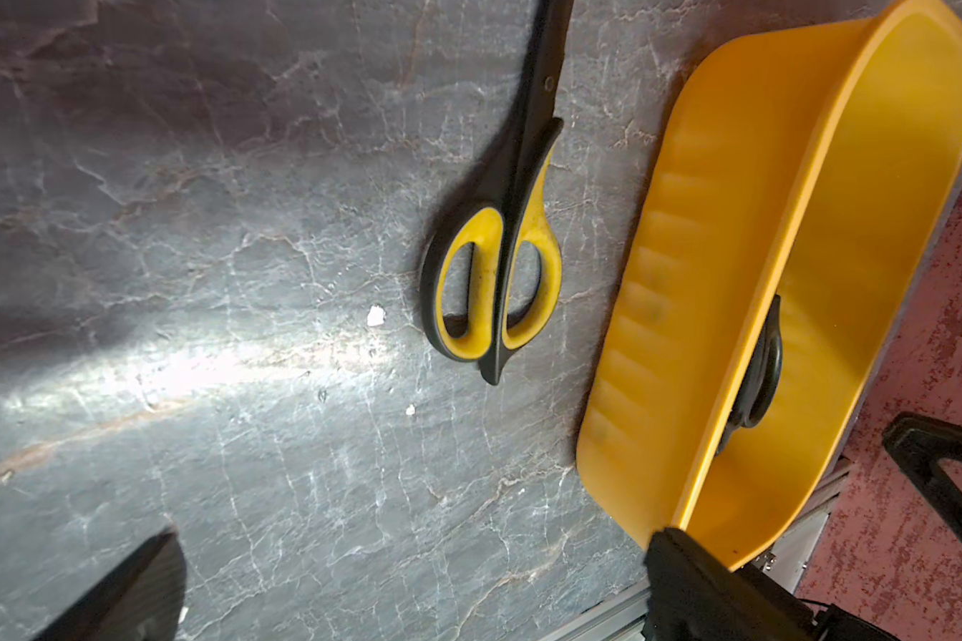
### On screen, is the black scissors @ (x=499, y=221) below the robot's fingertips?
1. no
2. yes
1. no

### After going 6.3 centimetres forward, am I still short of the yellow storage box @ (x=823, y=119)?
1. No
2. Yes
2. Yes

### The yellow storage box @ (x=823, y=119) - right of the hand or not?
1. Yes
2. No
1. Yes

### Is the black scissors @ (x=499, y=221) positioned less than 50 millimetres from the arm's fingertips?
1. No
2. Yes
1. No

